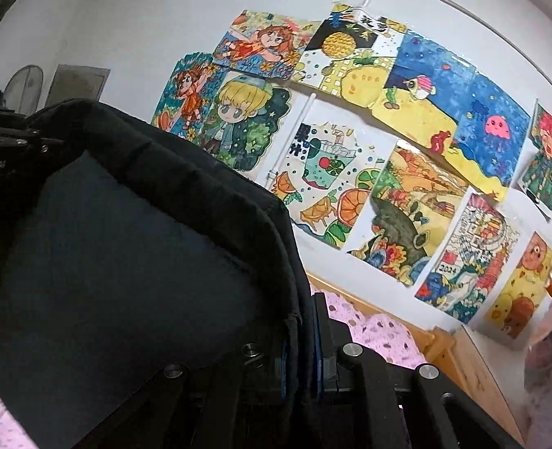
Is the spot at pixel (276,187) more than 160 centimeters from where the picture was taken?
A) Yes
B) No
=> B) No
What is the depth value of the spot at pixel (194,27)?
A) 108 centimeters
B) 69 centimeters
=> B) 69 centimeters
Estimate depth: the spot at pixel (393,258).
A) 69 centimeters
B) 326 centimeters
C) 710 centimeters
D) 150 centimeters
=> A) 69 centimeters
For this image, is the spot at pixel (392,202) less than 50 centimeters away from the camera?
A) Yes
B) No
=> B) No
